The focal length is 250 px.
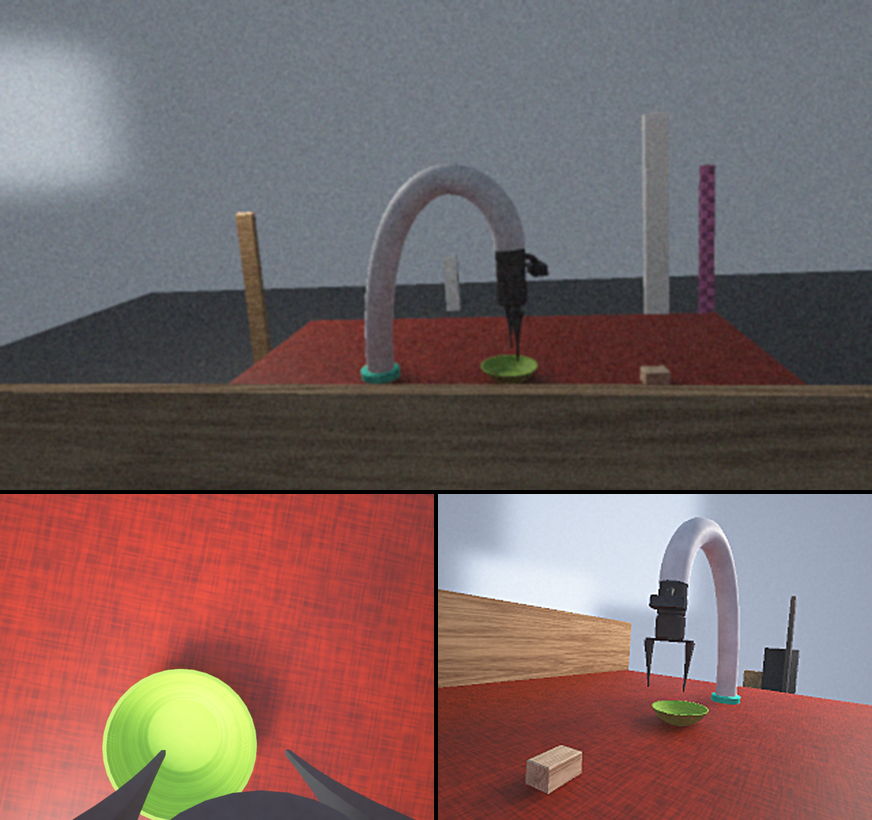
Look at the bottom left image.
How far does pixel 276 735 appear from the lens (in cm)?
23.4

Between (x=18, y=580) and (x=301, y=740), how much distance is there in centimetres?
30.5

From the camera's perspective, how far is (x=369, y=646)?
23.9 centimetres

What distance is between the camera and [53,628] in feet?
0.752

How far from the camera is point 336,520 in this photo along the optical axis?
0.792 feet

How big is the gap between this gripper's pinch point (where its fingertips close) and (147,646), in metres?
0.123

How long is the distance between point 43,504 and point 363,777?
400mm

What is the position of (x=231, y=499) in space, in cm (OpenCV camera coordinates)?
(1.4, -15.3, 23.8)

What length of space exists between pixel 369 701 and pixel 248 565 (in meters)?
0.175

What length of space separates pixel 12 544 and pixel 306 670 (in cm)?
30.0

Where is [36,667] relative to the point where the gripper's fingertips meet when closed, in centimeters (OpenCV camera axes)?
(-17.4, -5.4, 6.5)

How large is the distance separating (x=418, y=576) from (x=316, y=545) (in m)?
0.106

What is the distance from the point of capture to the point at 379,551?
0.242 m

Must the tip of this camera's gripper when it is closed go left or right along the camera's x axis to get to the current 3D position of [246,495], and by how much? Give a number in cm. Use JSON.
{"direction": "right", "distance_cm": 2.3}

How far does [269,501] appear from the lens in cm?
24.0

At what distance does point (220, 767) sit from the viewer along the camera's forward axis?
22.0 centimetres

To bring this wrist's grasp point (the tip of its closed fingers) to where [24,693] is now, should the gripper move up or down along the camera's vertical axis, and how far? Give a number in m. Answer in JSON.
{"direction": "up", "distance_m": 0.029}

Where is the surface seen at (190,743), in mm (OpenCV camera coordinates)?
(-25, 80, 227)

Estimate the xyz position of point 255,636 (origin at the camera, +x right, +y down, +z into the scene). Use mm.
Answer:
(37, -19, 236)

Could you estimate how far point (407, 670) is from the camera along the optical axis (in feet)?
0.787

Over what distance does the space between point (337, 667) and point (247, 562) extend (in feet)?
0.436

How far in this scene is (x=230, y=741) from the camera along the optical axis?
8.71 inches
